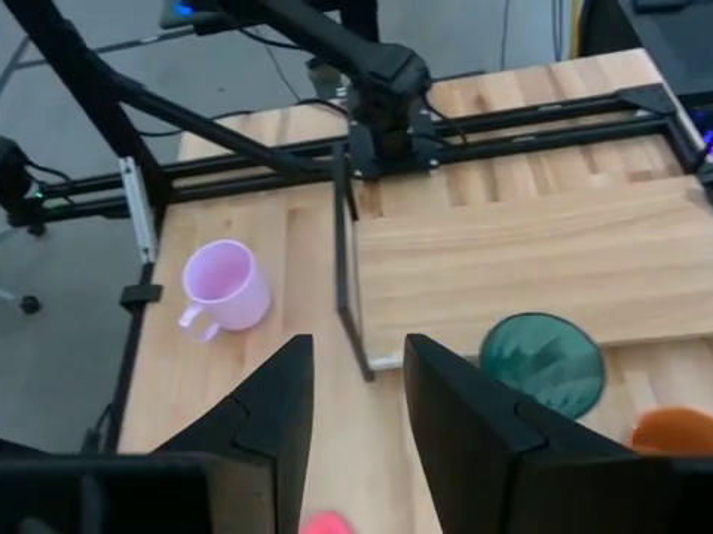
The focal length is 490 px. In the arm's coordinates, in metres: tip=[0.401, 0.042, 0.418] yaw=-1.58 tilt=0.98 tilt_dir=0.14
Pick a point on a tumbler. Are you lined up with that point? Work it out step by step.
Tumbler: at (542, 361)
Going straight down, the gripper lands: below the picture
Gap right in the picture ≈ 0.120 m
Gap up in the picture ≈ 0.131 m
Picture right, in the arm's axes = (cos(yaw), sin(yaw)) = (cos(-1.58), sin(-1.58)) = (-0.009, -1.000)
Picture up, in the arm's axes = (-sin(yaw), cos(yaw)) = (1.000, -0.009)
Move = gap right * picture right + gap up * picture up = 0.120 * (-0.009, -1.000) + 0.131 * (1.000, -0.009) = (0.130, -0.121) m
New position = tip + move = (0.401, 0.042) + (0.130, -0.121) = (0.531, -0.079) m
Length of the move = sqrt(0.130^2 + (-0.121)^2) = 0.178 m
Lined up (within 0.02 m)? 0.178 >= 0.02, so no
